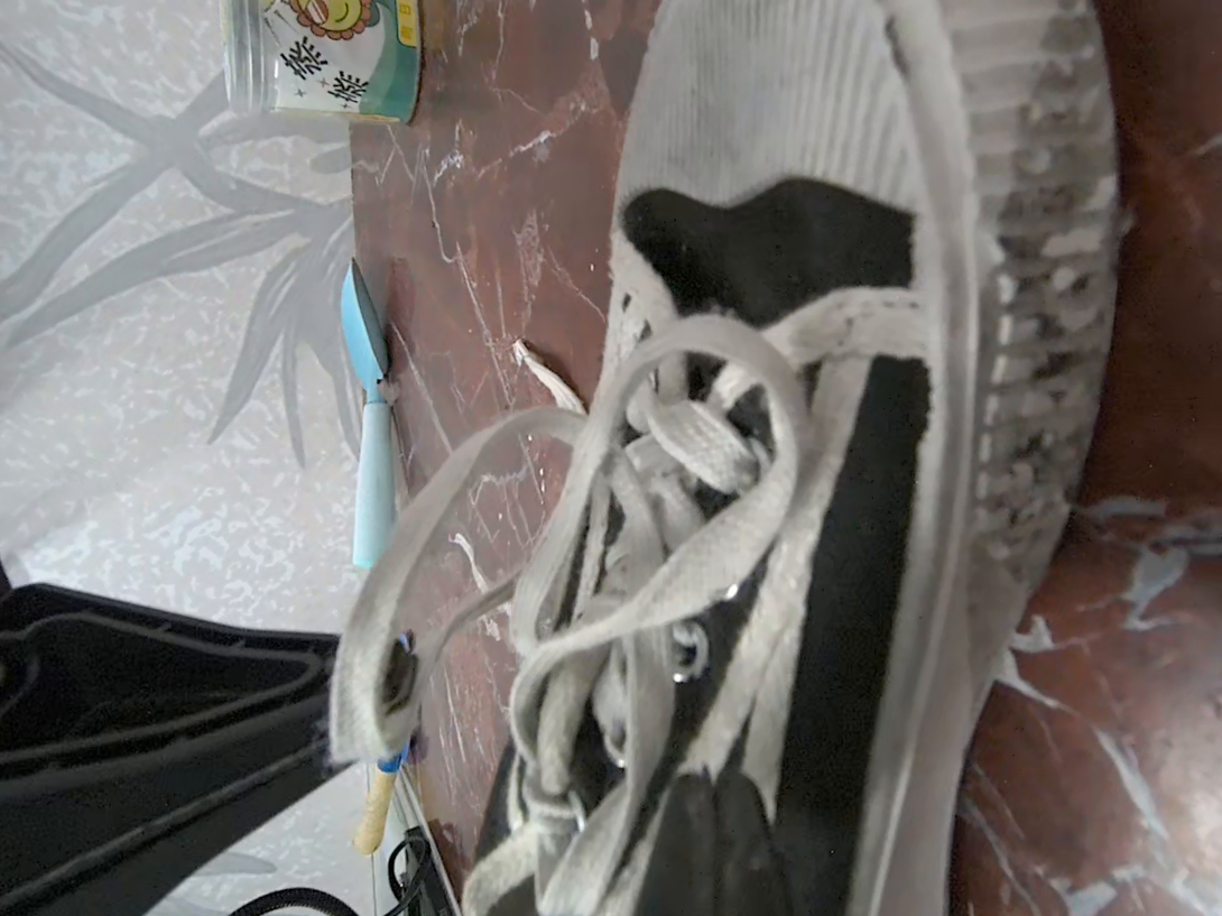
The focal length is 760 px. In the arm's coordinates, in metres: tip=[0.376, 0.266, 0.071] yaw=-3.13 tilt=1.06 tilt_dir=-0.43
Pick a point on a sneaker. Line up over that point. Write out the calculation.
Sneaker: pixel (779, 576)
Going straight down, the gripper lands at: (937, 704)
Error right in the picture ≈ 0.000 m
Error up in the picture ≈ 0.025 m
Picture right, in the arm's axes = (cos(yaw), sin(yaw)) = (cos(-3.13), sin(-3.13)) = (-1.000, -0.012)
Picture up, in the arm's axes = (-sin(yaw), cos(yaw)) = (0.012, -1.000)
Move = error right · picture right + error up · picture up = 0.000 · (-1.000, -0.012) + 0.025 · (0.012, -1.000) = (0.000, -0.025) m
Goal = tip + move = (0.376, 0.266) + (0.000, -0.025) = (0.376, 0.241) m
Length of the move = √(0.000² + (-0.025)²) = 0.025 m
Already lined up (within 0.02 m)? 0.025 ≥ 0.02, so no
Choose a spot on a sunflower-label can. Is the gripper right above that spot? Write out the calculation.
Sunflower-label can: pixel (323, 44)
Going straight down, the gripper lands at: (937, 704)
Error right in the picture ≈ -0.349 m
Error up in the picture ≈ 0.177 m
Picture right, in the arm's axes = (cos(yaw), sin(yaw)) = (cos(-3.13), sin(-3.13)) = (-1.000, -0.012)
Picture up, in the arm's axes = (-sin(yaw), cos(yaw)) = (0.012, -1.000)
Move = error right · picture right + error up · picture up = -0.349 · (-1.000, -0.012) + 0.177 · (0.012, -1.000) = (0.351, -0.173) m
Goal = tip + move = (0.376, 0.266) + (0.351, -0.173) = (0.727, 0.093) m
Length of the move = √(0.351² + (-0.173)²) = 0.391 m
Lined up (within 0.02 m)? 0.391 ≥ 0.02, so no
